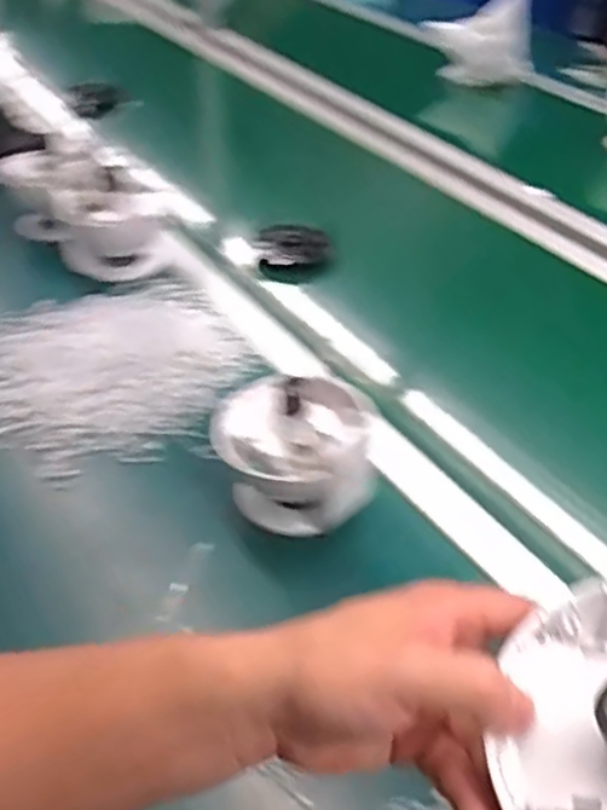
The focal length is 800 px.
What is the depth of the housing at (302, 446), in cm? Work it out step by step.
Edges: (209, 437), (369, 437)
Physical span: about 12.8 cm
Apparent span = 369 - 209 = 160 px
Distance = focal length * physical span / apparent span = 800 * 12.8 / 160 = 64.0 cm
